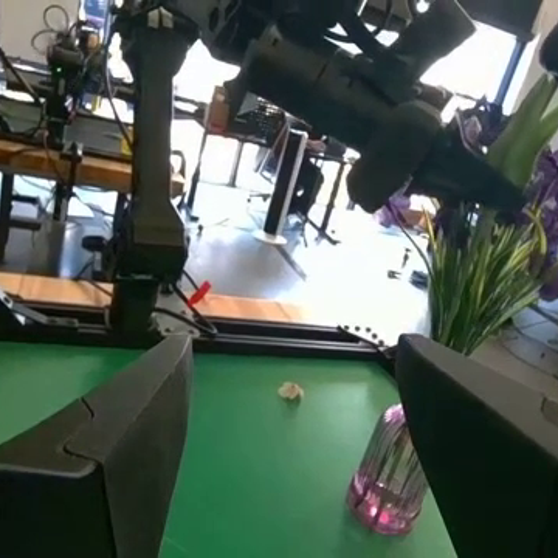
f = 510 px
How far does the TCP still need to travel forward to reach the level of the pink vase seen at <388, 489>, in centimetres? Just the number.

24.4

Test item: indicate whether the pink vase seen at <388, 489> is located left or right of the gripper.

right

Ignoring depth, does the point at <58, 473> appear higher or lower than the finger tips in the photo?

lower

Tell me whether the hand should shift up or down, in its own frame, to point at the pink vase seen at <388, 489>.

down

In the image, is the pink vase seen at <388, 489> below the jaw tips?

yes

